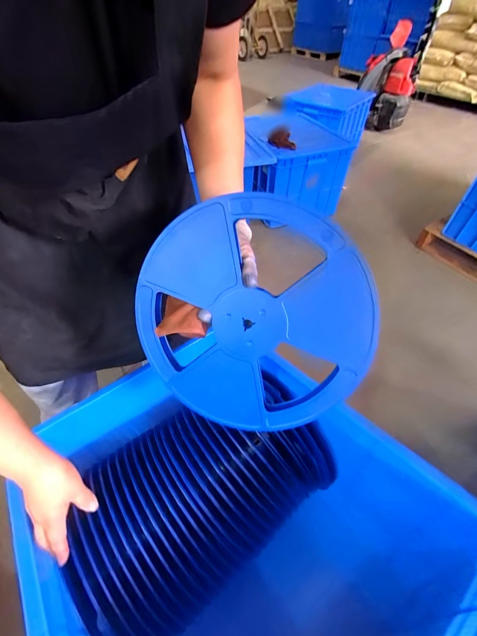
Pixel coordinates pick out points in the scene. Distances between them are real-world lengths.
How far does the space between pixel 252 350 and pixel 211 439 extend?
1.514ft

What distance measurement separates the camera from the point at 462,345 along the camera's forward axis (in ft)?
4.489

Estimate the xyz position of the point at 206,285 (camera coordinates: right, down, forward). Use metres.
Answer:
(-0.044, -0.044, 0.384)

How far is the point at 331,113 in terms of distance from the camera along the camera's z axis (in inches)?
77.94

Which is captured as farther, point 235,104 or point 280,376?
point 280,376

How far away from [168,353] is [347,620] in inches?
24.10

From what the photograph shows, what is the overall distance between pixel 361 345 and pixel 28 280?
53.5 centimetres

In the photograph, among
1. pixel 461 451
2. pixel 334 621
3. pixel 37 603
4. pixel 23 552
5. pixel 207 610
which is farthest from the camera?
pixel 461 451

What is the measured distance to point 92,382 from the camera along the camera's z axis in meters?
0.753

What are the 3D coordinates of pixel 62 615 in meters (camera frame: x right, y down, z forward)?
(-0.213, 0.360, 0.343)

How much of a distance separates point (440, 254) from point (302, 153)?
89.7cm

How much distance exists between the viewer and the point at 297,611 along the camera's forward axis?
579mm

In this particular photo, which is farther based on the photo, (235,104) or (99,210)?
(99,210)

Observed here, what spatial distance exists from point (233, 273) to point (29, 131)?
0.765 feet

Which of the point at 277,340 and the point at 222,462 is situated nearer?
the point at 277,340

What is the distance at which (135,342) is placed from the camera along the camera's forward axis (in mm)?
654

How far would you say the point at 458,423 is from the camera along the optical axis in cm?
104.1

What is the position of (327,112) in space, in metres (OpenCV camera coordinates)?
(0.634, -1.467, 2.031)

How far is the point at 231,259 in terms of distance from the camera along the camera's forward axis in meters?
0.368

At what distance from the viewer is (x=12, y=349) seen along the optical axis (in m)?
0.513

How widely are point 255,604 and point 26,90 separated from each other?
0.891 m

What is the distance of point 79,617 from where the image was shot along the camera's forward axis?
37.1cm

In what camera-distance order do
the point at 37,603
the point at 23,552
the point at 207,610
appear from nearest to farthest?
the point at 37,603
the point at 23,552
the point at 207,610
